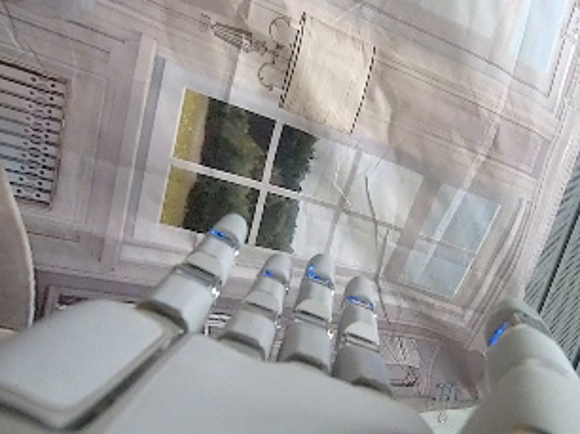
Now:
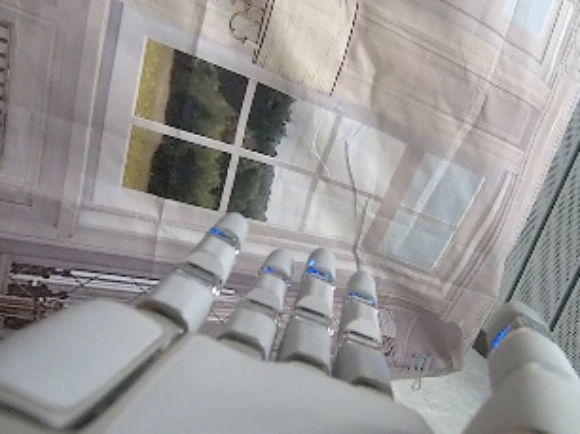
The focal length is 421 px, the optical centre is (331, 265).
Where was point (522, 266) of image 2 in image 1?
[542, 298]
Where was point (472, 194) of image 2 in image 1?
[489, 221]
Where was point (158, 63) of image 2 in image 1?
[194, 110]
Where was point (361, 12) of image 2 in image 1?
[377, 58]
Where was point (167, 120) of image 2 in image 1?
[202, 160]
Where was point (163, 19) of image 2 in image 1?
[200, 71]
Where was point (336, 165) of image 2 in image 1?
[357, 198]
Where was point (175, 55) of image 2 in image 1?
[210, 102]
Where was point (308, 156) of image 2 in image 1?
[330, 190]
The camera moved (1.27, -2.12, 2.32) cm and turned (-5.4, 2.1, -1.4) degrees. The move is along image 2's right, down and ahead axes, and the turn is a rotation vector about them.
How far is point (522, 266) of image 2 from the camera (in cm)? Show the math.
Same point in image 1: (542, 298)
Lens distortion: small
Corrected for the turn = (542, 298) rotated by (5.4, -2.1, 1.4) degrees = (522, 263)
Parallax in y = 263 − 266 = -3 px, too small to triangulate
Estimated depth ≈ 153.2 cm
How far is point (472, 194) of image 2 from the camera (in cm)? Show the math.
Same point in image 1: (489, 221)
Lens distortion: small
Corrected for the turn = (489, 221) rotated by (5.4, -2.1, 1.4) degrees = (475, 185)
Parallax in y = 185 − 194 = -9 px, too small to triangulate
Estimated depth ≈ 66.9 cm
